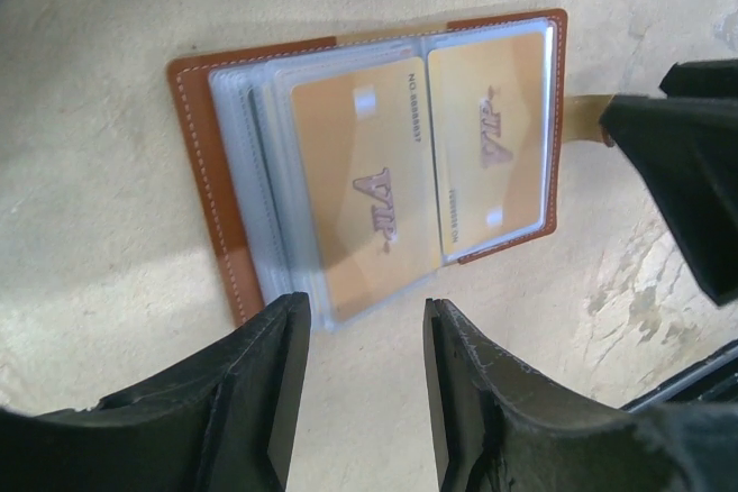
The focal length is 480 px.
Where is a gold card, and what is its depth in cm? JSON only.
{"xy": [362, 126], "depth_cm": 16.0}
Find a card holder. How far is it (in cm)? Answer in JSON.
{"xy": [326, 171], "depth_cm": 15.7}
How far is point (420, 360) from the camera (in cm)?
24.1
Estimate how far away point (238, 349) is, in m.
0.097
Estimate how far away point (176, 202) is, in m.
0.164
